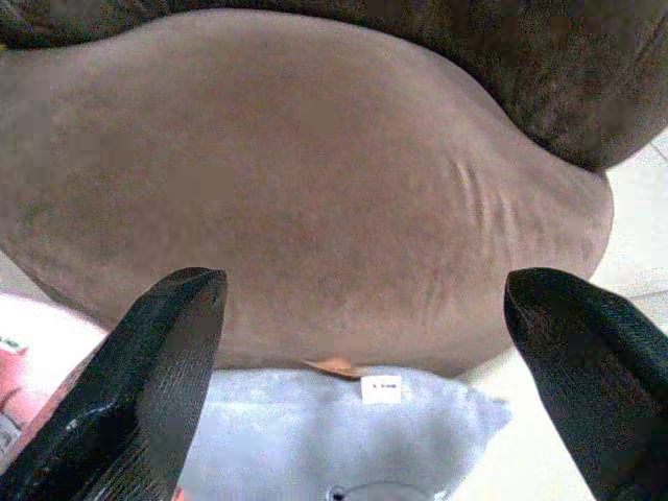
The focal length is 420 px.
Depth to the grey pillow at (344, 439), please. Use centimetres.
30.8 cm.
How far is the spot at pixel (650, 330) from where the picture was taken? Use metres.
Approximately 0.067 m.
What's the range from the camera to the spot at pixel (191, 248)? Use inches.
Looks like 14.3 in.
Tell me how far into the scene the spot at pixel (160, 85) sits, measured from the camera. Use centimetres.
It's roughly 46.4 cm from the lens.
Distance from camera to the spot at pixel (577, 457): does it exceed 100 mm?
no
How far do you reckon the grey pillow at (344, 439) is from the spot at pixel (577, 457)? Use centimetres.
That's roughly 25.4 cm.
